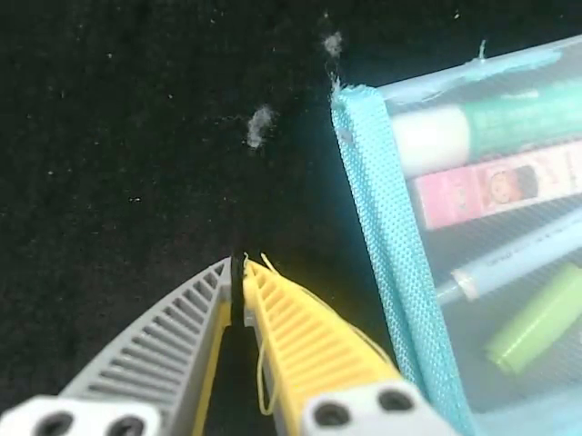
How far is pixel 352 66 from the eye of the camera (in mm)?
146

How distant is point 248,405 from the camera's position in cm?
13.5

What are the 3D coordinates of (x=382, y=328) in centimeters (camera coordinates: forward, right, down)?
(13.9, 3.4, 3.9)

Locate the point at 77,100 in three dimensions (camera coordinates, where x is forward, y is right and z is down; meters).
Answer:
(0.138, -0.067, -0.037)

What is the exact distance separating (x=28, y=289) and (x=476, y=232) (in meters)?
0.150

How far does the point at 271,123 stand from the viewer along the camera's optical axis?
143 mm

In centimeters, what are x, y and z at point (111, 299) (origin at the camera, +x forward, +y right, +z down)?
(13.3, -5.4, 2.8)

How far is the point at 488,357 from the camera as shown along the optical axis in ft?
0.465

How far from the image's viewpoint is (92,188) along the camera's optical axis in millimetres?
136

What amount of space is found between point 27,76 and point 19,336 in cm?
8.5

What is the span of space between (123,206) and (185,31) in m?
0.064

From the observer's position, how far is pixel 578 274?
0.144 m

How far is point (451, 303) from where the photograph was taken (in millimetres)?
143

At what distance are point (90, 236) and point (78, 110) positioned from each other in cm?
4.2

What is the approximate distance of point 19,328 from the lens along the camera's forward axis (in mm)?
131

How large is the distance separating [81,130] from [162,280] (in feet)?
0.185

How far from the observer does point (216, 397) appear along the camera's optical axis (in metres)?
0.135

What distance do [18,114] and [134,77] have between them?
0.039 meters
